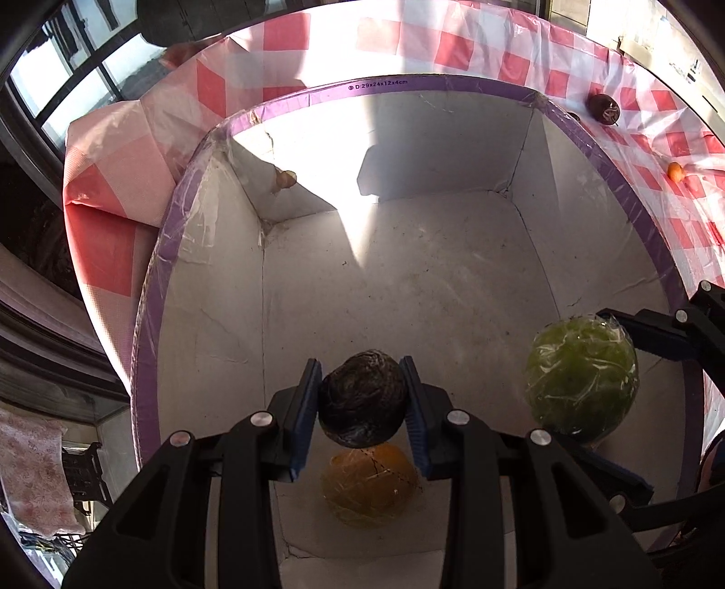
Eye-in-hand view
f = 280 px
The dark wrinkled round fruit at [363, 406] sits 93 mm from the camera.
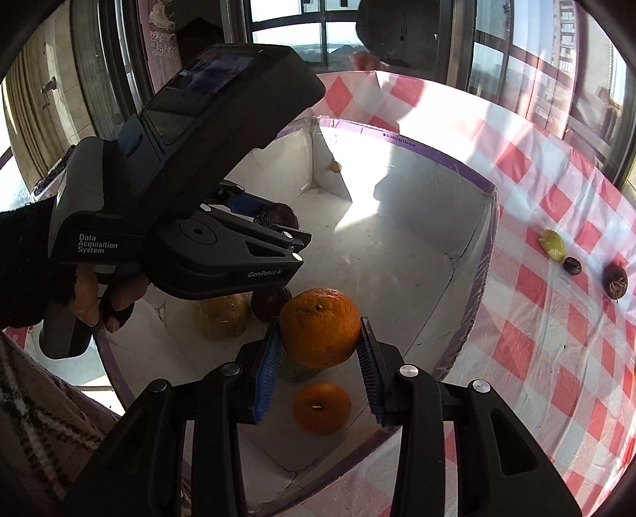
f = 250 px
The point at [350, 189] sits 328 mm from the camera.
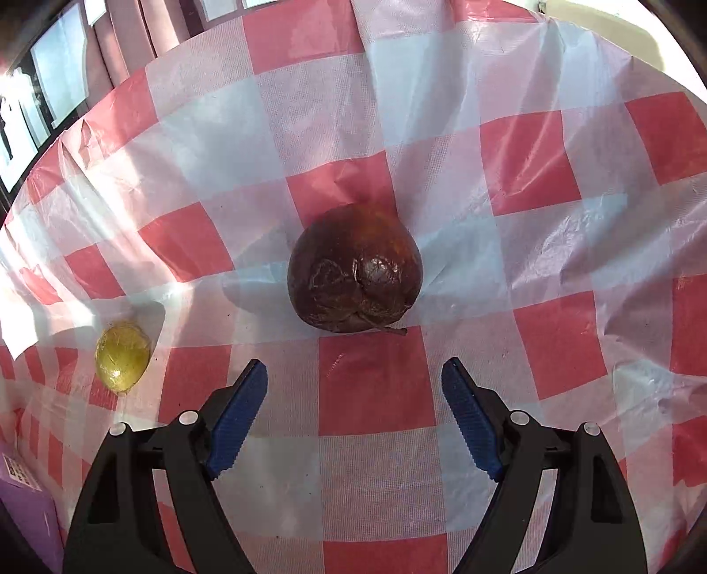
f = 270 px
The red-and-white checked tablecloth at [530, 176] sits 116 mm from the camera.
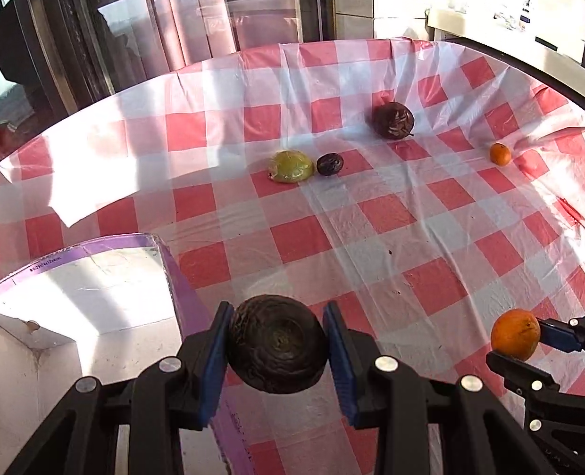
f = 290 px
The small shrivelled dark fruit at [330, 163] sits 375 mm from the camera.
